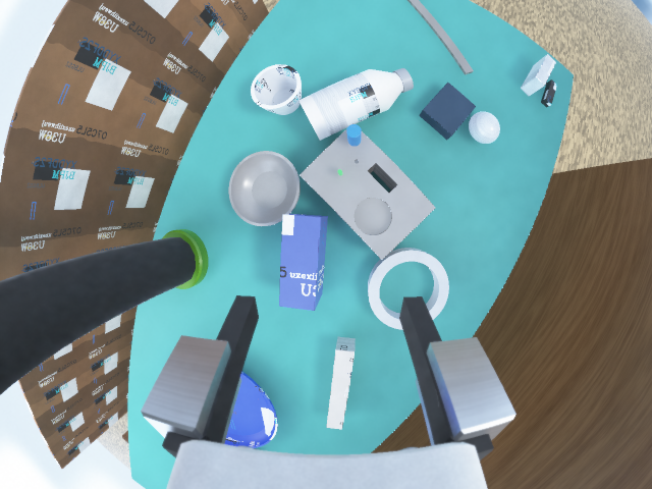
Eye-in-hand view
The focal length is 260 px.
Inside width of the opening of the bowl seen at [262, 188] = 8.7 cm
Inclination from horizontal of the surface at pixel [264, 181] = 0°
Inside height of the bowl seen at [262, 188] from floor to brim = 2.5 cm
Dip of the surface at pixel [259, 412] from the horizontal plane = 0°
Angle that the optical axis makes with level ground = 80°
